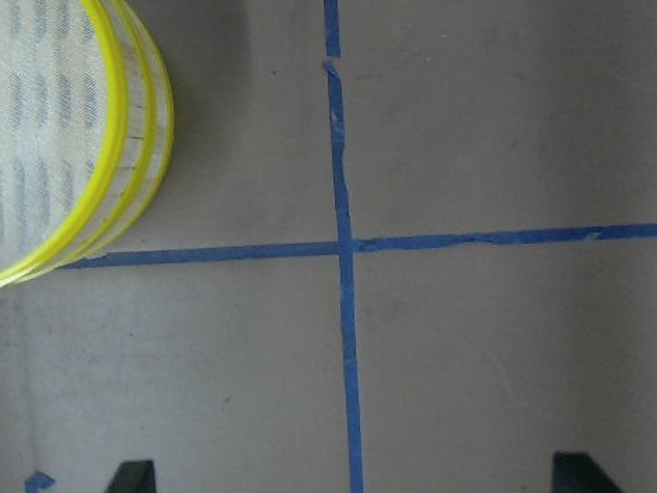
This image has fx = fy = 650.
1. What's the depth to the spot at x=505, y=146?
Estimated at 469mm.
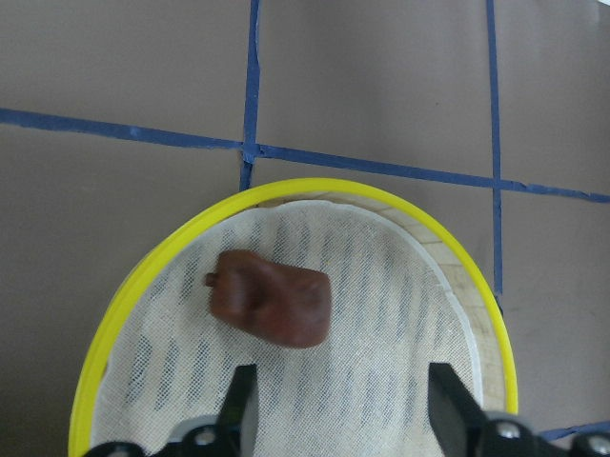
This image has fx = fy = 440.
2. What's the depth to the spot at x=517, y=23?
Estimated at 451mm.
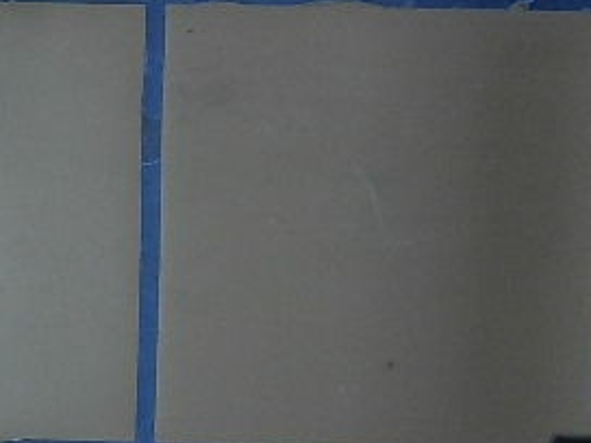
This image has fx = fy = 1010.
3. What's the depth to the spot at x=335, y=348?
Estimated at 536mm.
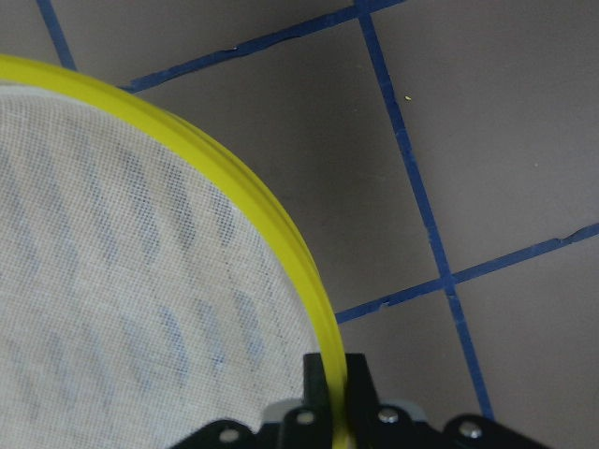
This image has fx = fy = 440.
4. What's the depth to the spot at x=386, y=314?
Estimated at 381mm.
